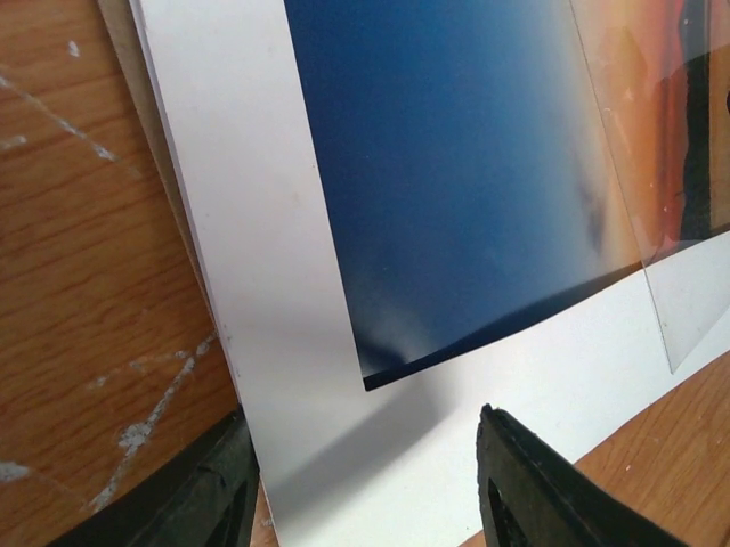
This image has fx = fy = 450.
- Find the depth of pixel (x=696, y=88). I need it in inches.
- I'd estimate 6.5 inches.
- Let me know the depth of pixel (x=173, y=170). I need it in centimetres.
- Depth: 8.5 centimetres.
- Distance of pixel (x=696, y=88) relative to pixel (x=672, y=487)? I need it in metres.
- Just about 0.165 metres.
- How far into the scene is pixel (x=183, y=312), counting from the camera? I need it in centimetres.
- About 9.0 centimetres from the camera.
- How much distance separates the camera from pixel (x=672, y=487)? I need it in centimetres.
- About 19.2 centimetres from the camera.
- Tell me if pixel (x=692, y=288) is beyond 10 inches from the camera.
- No.
